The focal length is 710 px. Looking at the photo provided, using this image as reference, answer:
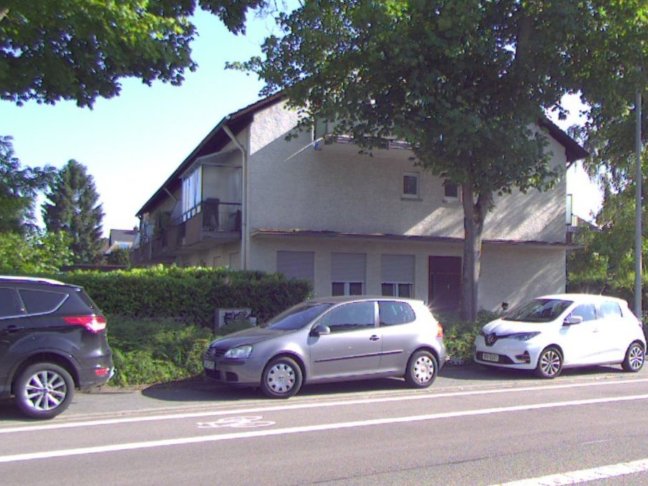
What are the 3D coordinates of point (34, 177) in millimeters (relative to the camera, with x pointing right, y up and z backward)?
(-6132, 1309, -15531)

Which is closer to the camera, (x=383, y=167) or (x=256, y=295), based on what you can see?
(x=256, y=295)

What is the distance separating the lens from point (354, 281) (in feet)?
78.6

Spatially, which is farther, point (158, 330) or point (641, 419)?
point (158, 330)

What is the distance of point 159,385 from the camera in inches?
441

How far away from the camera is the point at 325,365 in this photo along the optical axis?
426 inches

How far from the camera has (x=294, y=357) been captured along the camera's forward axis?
10.7 metres

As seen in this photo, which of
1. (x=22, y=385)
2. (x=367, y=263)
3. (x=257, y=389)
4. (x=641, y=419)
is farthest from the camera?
(x=367, y=263)

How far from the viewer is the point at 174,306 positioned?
16.6 m

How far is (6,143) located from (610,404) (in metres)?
13.4

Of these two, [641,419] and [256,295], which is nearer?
[641,419]

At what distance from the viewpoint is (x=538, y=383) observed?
37.5 ft

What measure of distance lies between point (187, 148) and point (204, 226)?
6.19 metres

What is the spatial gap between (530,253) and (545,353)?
42.8 ft

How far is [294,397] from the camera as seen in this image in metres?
10.2

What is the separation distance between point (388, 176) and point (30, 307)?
1623 cm

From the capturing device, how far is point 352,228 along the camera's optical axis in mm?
22166

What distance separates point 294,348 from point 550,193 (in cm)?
1826

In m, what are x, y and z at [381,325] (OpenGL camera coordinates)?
(0.93, -1.27, -11.34)

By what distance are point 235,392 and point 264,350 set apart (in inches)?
29.7

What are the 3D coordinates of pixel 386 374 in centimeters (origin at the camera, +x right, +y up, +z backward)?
(113, -228, -1265)

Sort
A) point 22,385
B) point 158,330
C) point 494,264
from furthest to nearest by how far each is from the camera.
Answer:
1. point 494,264
2. point 158,330
3. point 22,385

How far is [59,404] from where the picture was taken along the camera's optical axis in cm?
915
